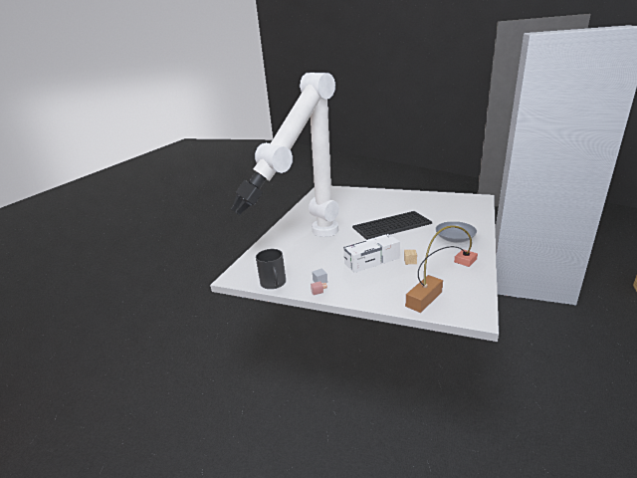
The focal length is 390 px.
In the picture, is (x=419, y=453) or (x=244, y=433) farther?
(x=244, y=433)

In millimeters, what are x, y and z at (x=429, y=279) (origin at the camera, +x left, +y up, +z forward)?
(-333, -121, 1178)

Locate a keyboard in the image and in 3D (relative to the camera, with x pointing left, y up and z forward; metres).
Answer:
[391, 225], at (-0.297, 0.055, 1.596)

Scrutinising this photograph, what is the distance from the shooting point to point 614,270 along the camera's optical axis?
2383mm

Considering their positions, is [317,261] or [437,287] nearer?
[437,287]

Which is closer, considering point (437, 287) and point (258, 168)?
point (437, 287)

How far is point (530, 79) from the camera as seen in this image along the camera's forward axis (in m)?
1.734

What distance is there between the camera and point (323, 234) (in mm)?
1575

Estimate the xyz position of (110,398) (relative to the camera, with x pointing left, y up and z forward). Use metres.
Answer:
(0.940, -0.724, 1.780)

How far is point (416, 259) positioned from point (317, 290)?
371mm

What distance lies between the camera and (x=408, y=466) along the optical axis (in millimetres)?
1403

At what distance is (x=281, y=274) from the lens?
4.175 feet

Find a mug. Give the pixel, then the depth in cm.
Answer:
(272, 269), 124.6 cm

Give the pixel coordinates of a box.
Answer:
[371, 253]

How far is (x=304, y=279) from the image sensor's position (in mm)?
1318

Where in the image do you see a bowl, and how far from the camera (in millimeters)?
(456, 231), 1531 millimeters

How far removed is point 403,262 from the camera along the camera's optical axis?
1.367 m

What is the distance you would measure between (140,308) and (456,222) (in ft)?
6.223

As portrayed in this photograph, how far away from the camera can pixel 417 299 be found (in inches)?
43.32

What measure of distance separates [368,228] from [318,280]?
416 millimetres

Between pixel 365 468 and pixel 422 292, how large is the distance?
74.0 centimetres
